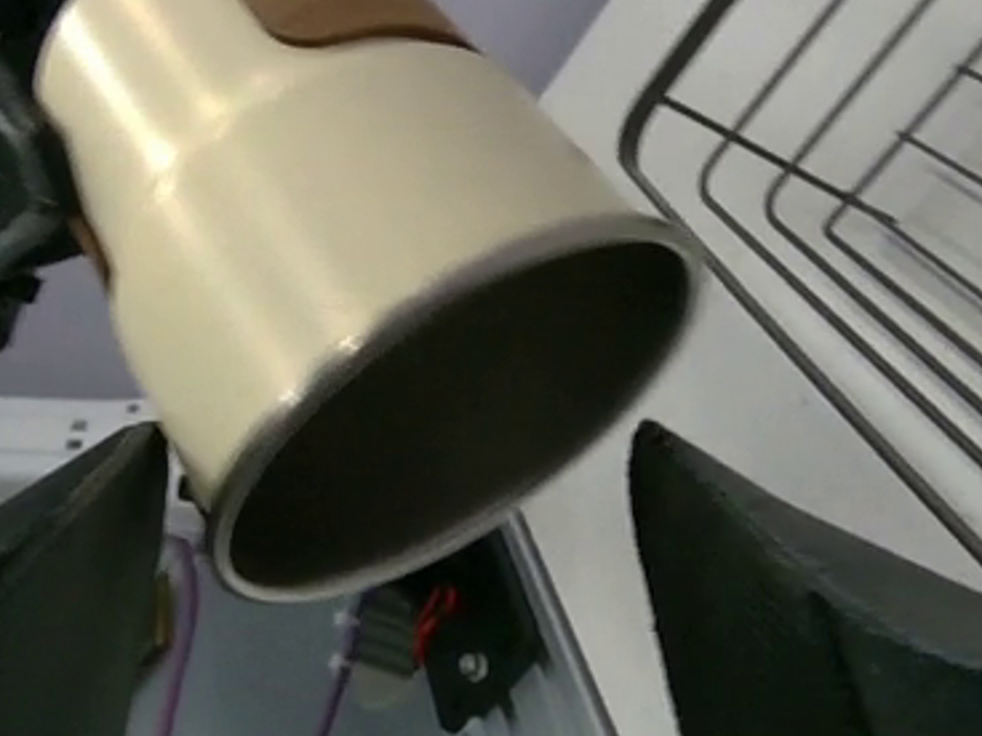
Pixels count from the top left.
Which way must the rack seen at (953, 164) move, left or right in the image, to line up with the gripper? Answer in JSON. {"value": "left"}
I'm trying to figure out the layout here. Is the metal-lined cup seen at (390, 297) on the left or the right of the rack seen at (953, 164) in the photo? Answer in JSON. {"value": "left"}
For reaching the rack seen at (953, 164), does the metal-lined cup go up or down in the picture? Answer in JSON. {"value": "up"}
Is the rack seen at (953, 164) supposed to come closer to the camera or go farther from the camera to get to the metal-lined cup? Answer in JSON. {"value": "closer"}
